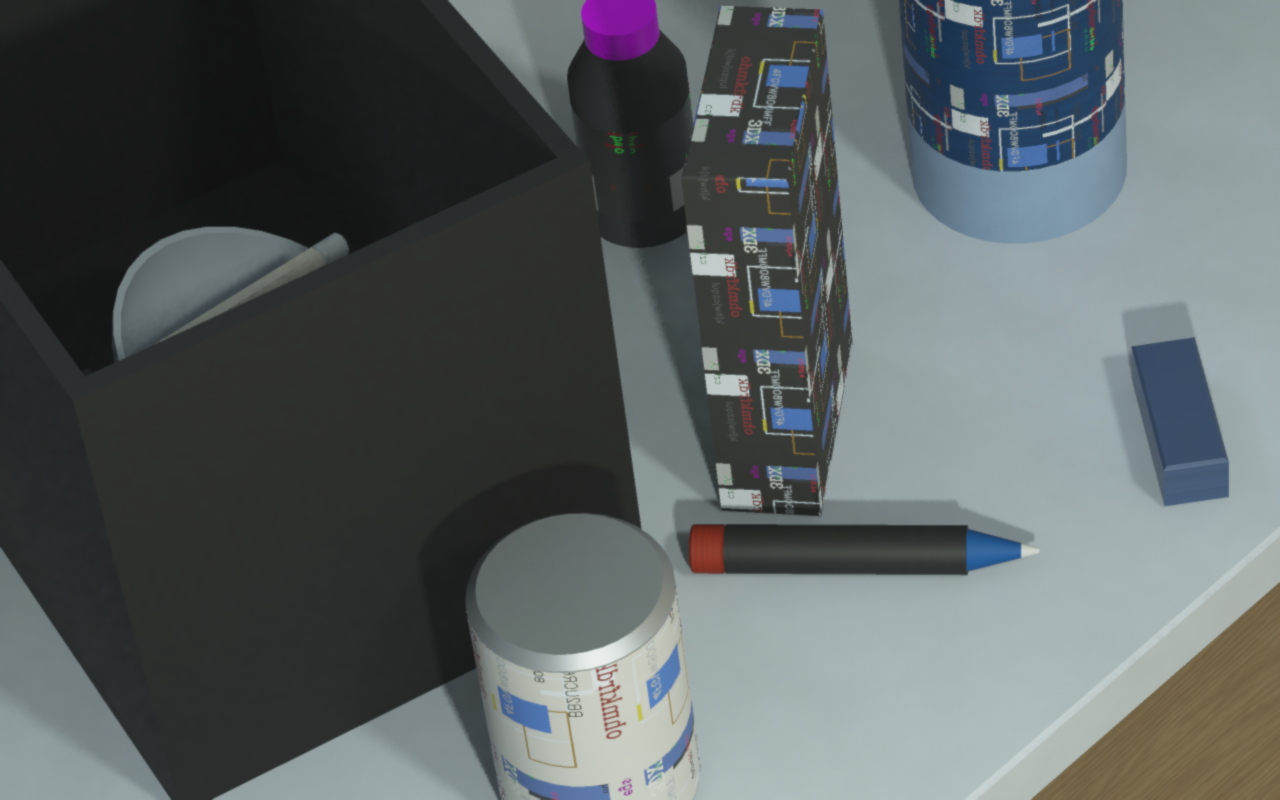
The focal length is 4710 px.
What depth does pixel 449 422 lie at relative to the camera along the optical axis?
1.678 m

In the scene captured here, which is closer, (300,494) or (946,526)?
(300,494)

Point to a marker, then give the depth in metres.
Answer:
(847, 549), 1.771 metres

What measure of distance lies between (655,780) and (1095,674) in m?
0.177

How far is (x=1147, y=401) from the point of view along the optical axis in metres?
1.802

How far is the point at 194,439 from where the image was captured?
63.66 inches

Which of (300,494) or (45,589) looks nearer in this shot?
(300,494)

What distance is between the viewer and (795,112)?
170.4 centimetres

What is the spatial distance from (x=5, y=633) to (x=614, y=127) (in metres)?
0.313

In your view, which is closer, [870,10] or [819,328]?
[819,328]

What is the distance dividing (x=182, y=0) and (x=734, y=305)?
0.982 ft

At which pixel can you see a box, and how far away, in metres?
[769, 258], 1.708 metres

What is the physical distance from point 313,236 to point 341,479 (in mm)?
288

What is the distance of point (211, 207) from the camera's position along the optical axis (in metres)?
1.955

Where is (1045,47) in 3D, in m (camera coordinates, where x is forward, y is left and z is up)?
(1.825, -0.157, 0.137)

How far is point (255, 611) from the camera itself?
168.7 cm

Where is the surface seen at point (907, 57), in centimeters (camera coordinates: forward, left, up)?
(186.9, -10.6, 13.6)

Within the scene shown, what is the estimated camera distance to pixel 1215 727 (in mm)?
2586

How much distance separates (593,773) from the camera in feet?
5.458
